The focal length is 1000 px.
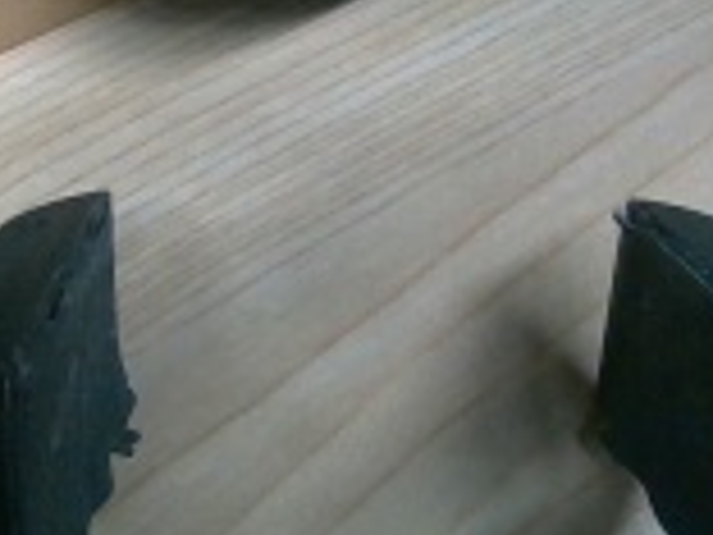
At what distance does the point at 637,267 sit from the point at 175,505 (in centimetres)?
5.0

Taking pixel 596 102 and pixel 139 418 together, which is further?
pixel 596 102

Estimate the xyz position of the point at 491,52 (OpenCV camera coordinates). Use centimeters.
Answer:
(1.7, -2.8, 13.1)

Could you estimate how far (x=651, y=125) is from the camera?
12.8 centimetres

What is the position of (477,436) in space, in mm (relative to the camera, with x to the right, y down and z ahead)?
(12, 18, 106)

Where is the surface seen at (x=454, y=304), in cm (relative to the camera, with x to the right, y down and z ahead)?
(1.1, 0.4, 11.4)

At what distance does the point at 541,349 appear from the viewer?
0.367 feet

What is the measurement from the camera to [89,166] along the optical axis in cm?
11.8

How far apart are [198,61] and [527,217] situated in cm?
4.6

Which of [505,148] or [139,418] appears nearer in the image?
[139,418]

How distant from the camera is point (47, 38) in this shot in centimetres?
12.6

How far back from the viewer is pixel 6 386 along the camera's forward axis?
64 mm

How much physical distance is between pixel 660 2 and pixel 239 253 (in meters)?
0.07

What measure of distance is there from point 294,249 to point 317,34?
1.28 inches

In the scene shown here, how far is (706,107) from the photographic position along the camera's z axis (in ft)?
0.43

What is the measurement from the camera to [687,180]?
12.5 centimetres

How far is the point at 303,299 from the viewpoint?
0.368ft

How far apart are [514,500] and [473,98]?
0.05 metres

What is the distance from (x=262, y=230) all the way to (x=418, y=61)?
0.106ft

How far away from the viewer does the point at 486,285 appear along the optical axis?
0.378ft

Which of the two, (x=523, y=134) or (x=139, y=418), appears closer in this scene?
(x=139, y=418)
